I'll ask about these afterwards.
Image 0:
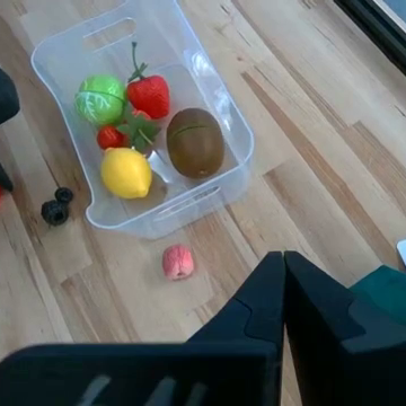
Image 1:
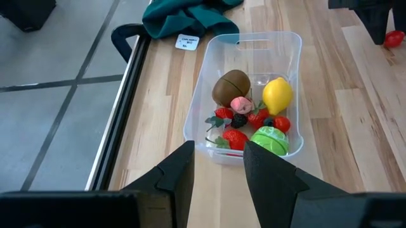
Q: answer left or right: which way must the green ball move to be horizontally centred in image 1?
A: left
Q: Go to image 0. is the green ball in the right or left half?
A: left
